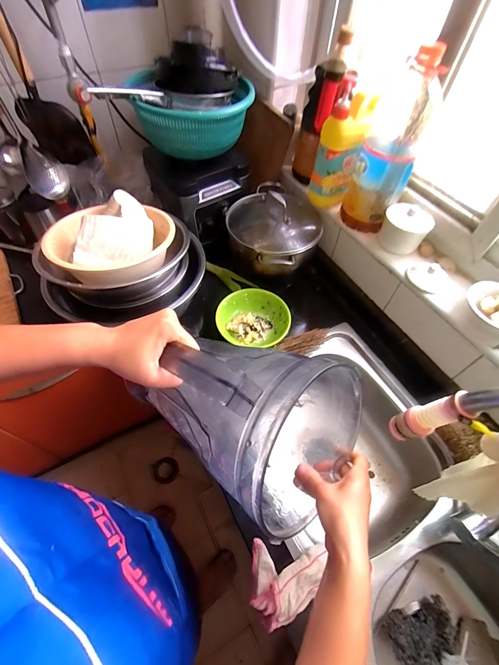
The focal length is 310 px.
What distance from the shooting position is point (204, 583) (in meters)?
1.062

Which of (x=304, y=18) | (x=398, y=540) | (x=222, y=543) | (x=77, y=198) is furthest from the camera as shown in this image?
(x=222, y=543)

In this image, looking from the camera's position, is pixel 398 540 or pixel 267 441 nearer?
pixel 267 441

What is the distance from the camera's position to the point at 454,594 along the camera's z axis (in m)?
0.591

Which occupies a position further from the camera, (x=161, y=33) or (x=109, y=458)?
(x=109, y=458)

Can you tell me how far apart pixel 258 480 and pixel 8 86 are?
980 millimetres

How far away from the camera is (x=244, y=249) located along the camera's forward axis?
725 millimetres

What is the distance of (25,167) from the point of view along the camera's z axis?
0.743m

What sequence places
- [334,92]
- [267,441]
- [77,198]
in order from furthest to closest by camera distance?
[77,198]
[334,92]
[267,441]

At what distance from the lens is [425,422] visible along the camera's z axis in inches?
15.62

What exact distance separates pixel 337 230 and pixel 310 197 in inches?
4.13

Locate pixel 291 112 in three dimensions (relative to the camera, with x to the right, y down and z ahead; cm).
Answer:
(10.3, -54.2, 75.6)

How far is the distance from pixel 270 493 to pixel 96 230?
560 mm

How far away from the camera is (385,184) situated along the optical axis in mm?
622

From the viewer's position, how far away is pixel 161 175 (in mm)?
774

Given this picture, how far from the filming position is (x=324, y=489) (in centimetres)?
36.1

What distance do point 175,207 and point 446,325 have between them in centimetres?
66.9

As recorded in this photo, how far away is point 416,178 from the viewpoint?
0.675m

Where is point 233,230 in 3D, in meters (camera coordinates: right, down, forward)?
(-0.037, -0.244, 0.734)

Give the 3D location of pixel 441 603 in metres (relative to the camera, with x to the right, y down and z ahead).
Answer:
(0.347, 0.489, 0.553)

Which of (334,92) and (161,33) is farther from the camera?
(161,33)

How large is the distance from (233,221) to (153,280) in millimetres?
268

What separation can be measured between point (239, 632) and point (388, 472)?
0.765 metres
